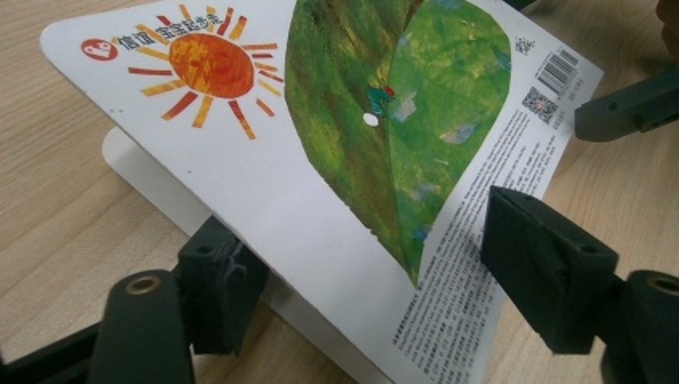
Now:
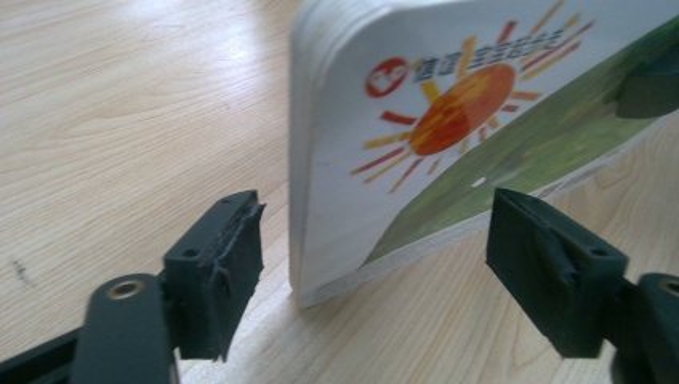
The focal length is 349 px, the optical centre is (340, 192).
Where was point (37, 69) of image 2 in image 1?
out of view
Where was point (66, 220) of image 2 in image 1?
out of view
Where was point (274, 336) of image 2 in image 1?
hidden
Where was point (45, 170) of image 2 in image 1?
out of view
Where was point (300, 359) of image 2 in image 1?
hidden
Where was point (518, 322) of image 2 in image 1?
hidden
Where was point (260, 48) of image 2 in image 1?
out of view
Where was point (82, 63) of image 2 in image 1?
out of view
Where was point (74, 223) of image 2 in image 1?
out of view
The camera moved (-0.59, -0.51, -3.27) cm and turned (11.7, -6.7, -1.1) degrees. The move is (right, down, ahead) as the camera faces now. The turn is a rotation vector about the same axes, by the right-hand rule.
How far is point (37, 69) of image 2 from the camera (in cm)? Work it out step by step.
In image 1: out of view, so can't triangulate
Depth ~ 20.6 cm
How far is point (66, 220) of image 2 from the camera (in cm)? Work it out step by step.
In image 1: out of view, so can't triangulate
Depth ~ 15.4 cm
